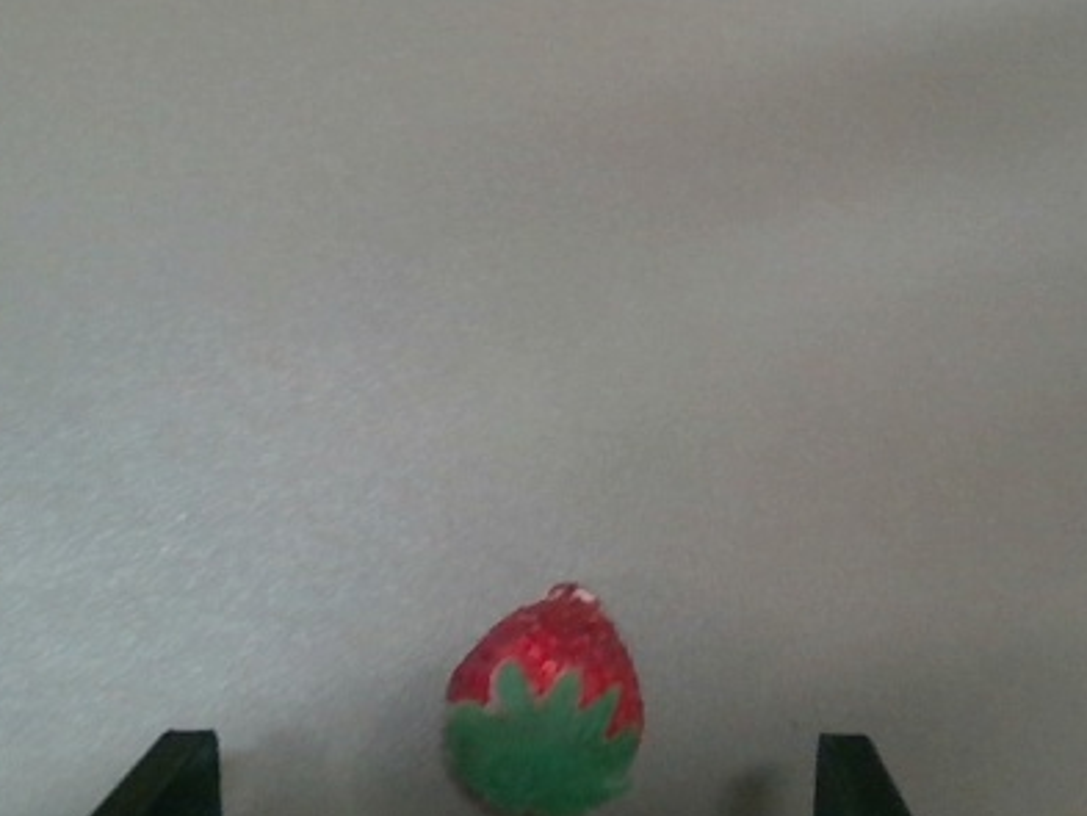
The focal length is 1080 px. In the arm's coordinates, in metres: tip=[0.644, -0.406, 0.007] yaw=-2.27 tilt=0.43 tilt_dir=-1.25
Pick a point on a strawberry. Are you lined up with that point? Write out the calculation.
Strawberry: pixel (546, 706)
Where the gripper would land: (519, 763)
Offset right in the image ≈ 0.003 m
Offset up in the image ≈ 0.009 m
Image right, in the arm's axes = (cos(yaw), sin(yaw)) = (cos(-2.27), sin(-2.27)) = (-0.644, -0.765)
Image up, in the arm's axes = (-sin(yaw), cos(yaw)) = (0.765, -0.644)
Move = offset right × image right + offset up × image up = 0.003 × (-0.644, -0.765) + 0.009 × (0.765, -0.644) = (0.005, -0.008) m
New position = tip + move = (0.644, -0.406) + (0.005, -0.008) = (0.649, -0.414) m
Distance to move = √(0.005² + (-0.008)²) = 0.009 m
Lined up (within 0.02 m)? 0.009 < 0.02, so yes
